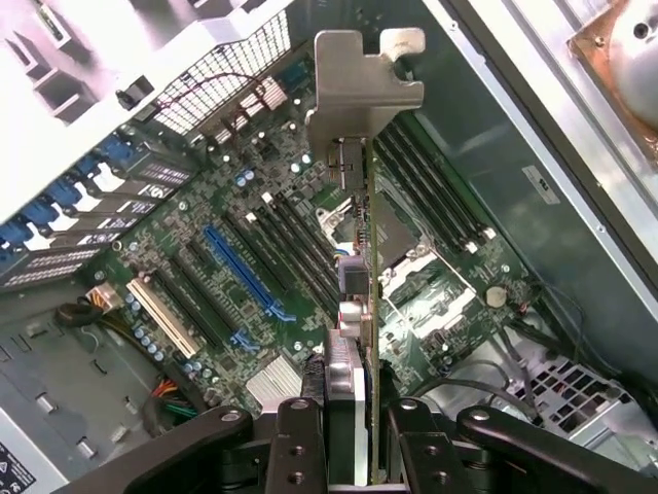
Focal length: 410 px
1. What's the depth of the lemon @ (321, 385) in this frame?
Not in view.
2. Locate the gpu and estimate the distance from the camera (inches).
(356, 328), 5.5 in
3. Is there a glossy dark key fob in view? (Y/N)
N.
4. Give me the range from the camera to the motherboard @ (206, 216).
14.4 in.
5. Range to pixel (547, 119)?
8.5 in.
